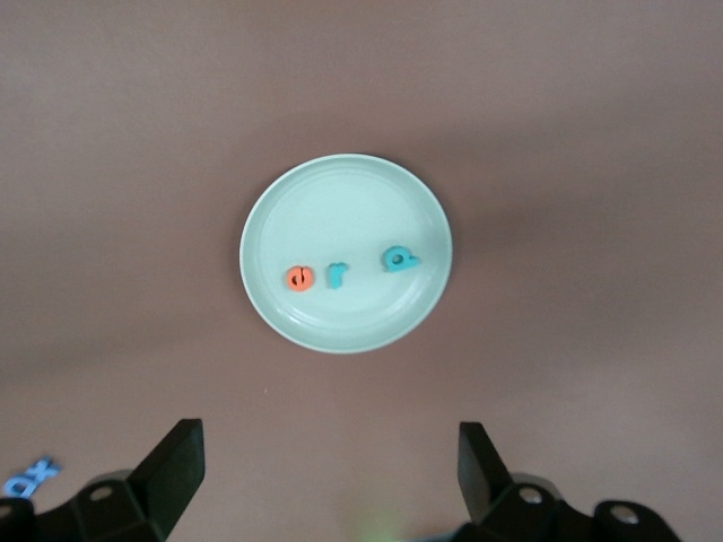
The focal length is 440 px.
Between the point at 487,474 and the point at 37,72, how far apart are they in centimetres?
42.8

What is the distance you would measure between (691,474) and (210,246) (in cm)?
73.1

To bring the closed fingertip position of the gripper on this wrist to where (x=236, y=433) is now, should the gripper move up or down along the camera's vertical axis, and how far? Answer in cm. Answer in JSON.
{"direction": "down", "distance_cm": 12.6}

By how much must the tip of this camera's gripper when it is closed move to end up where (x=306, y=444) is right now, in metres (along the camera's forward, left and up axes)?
(0.359, 0.058, -0.146)

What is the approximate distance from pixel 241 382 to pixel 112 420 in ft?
0.490

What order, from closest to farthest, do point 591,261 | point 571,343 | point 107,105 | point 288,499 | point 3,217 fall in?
point 107,105 < point 3,217 < point 591,261 < point 571,343 < point 288,499

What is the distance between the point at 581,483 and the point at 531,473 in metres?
0.085

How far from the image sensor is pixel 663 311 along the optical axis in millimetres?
508

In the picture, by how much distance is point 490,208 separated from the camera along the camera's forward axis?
0.434 meters

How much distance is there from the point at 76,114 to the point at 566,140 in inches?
17.19

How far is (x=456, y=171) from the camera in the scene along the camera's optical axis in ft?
1.364

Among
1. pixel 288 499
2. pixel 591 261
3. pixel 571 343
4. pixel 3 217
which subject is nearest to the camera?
pixel 3 217

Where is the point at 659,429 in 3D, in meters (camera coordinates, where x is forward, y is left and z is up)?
(0.585, -0.399, -0.212)

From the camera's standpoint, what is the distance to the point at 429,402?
52.0 centimetres

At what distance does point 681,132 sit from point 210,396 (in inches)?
22.00

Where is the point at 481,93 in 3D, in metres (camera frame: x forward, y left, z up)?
(0.391, -0.106, 0.161)

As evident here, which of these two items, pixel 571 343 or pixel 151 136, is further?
pixel 571 343

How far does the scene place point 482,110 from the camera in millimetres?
396

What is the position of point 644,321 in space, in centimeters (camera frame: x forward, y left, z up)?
(51.1, -33.0, -5.7)

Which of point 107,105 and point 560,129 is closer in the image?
point 107,105

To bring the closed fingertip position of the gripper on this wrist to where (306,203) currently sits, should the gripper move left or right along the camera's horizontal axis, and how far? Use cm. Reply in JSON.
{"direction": "left", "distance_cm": 4.3}

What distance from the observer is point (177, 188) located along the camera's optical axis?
0.391 meters

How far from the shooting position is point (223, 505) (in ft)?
1.791

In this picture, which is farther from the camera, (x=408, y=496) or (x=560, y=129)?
(x=408, y=496)

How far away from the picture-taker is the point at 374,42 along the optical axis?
36.5 cm

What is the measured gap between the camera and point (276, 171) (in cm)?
39.6

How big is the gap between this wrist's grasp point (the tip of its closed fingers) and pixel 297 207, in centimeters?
27.6
